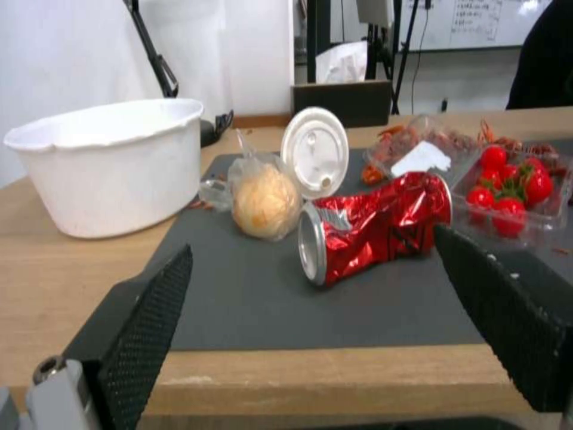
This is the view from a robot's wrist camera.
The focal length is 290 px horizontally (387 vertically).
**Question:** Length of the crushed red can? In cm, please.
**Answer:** 14

